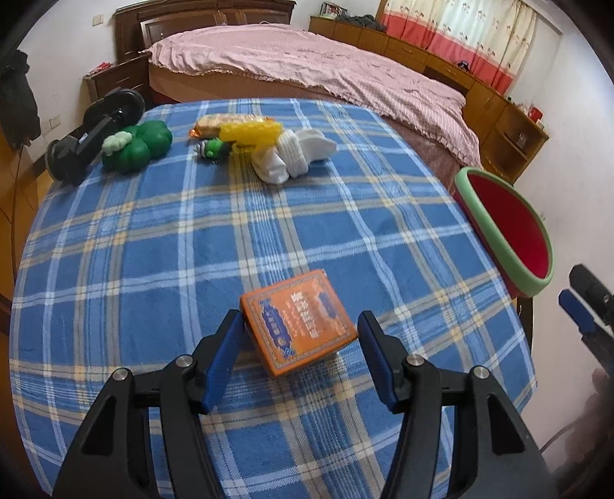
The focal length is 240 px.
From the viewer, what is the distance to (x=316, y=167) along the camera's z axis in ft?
0.818

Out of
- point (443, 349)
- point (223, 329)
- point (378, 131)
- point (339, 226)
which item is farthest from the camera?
point (378, 131)

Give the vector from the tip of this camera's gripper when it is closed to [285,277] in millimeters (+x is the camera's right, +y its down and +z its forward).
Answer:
(-14, -18, 43)

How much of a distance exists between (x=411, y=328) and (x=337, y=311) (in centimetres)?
8.5

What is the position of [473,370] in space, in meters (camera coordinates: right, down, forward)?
(0.062, 0.043, 0.062)

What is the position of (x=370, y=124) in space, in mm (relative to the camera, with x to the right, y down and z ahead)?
(115, -222, 351)

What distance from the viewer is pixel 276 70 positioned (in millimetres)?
739

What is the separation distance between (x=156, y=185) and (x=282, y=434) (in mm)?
244

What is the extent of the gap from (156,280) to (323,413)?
0.494ft

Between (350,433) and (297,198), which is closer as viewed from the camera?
(350,433)

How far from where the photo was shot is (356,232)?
20.8cm

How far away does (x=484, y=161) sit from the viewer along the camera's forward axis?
1793 mm

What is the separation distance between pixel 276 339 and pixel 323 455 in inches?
3.52

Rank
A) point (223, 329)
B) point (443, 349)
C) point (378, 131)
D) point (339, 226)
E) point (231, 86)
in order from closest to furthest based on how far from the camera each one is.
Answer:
point (223, 329), point (443, 349), point (339, 226), point (378, 131), point (231, 86)

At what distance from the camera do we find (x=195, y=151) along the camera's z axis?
0.237 m

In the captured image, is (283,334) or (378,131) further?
(378,131)

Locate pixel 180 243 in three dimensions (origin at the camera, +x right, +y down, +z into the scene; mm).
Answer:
(-99, -8, 172)

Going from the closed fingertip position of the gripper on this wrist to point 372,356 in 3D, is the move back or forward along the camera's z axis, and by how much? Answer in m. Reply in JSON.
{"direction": "back", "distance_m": 0.039}

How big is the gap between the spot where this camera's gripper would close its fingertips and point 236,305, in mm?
52

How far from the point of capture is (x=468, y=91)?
174.0 cm

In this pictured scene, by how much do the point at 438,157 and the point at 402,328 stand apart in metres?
0.701

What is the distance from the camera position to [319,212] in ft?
0.700

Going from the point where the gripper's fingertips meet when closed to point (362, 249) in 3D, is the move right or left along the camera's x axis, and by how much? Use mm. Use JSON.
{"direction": "right", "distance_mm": 50}

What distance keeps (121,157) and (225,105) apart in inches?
7.75

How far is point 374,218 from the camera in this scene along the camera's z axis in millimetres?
222

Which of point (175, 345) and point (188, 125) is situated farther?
point (188, 125)

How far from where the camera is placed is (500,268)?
0.729ft
